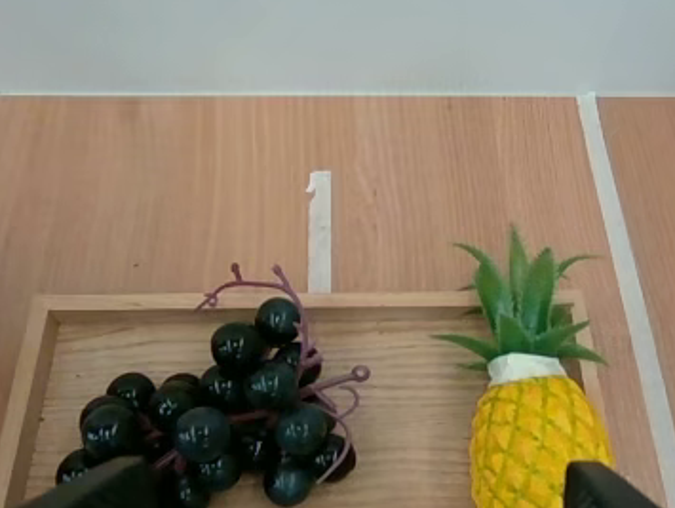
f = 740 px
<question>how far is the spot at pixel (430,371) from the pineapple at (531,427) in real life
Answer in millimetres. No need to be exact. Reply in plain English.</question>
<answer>Just about 80 millimeters.</answer>
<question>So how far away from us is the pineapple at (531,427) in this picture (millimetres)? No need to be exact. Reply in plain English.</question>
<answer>Its depth is about 273 millimeters.</answer>
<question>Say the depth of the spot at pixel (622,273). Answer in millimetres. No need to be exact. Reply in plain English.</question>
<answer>I'd estimate 380 millimeters.</answer>
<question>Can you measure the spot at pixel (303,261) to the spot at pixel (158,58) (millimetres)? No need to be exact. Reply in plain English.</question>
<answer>146 millimeters or so.</answer>
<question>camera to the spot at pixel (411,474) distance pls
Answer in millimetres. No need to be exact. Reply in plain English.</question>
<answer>The spot at pixel (411,474) sits about 321 millimeters away.</answer>
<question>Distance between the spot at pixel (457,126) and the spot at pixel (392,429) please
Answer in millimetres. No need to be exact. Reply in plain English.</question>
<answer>It comes to 193 millimeters.</answer>
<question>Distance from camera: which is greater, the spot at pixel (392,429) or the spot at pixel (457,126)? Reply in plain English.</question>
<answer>The spot at pixel (457,126) is further.</answer>
